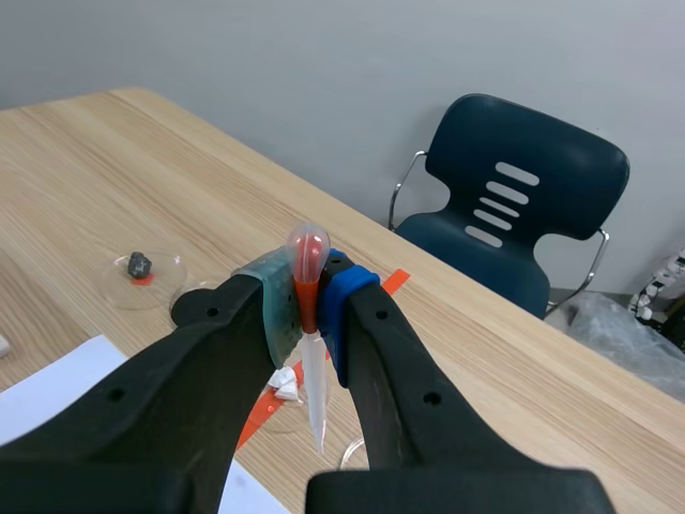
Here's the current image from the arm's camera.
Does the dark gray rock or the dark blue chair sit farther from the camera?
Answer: the dark blue chair
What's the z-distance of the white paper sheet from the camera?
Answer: 35 cm
